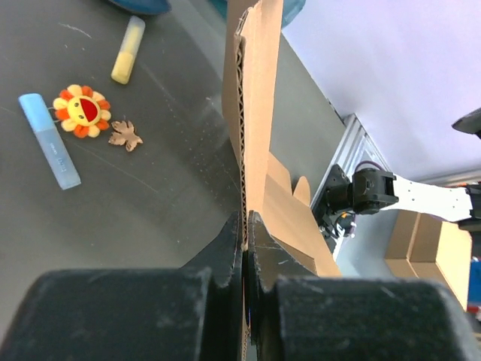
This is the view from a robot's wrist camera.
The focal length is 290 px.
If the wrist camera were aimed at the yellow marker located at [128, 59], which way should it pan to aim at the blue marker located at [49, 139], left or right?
left
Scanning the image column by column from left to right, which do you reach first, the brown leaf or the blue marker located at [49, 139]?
the blue marker
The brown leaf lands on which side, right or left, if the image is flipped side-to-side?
right
